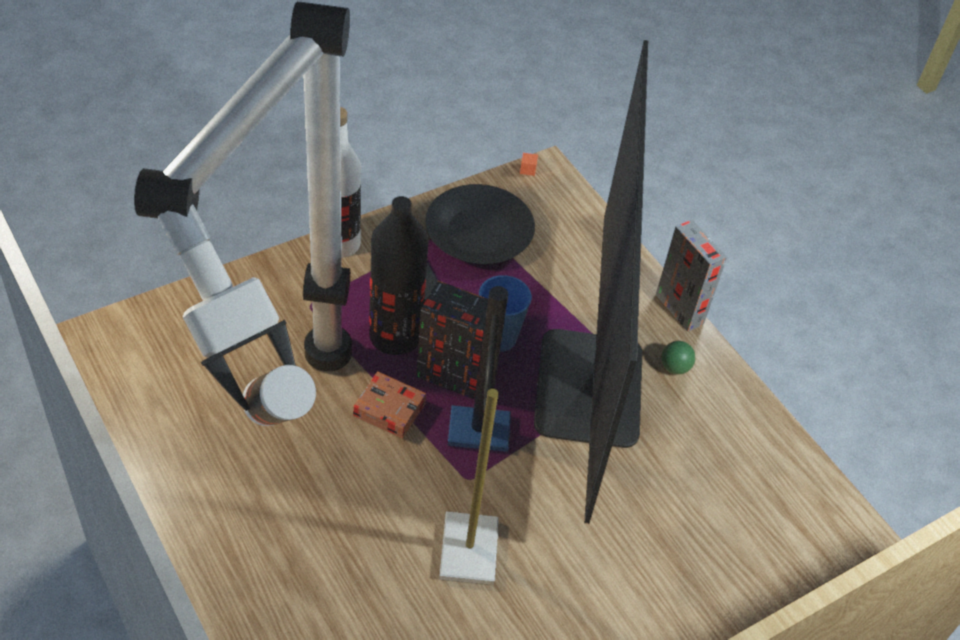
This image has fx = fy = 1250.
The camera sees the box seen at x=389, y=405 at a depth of 1.97 meters.
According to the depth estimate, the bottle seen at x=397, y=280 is 1.92 meters from the camera.
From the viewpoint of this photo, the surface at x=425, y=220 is 2.24 meters away.
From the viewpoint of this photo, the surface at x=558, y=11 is 3.82 meters away.
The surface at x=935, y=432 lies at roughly 2.91 meters from the camera.
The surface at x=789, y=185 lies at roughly 3.41 meters from the camera.
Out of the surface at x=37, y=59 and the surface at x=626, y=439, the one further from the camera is the surface at x=37, y=59.
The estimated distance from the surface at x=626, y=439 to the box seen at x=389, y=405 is 0.38 meters.
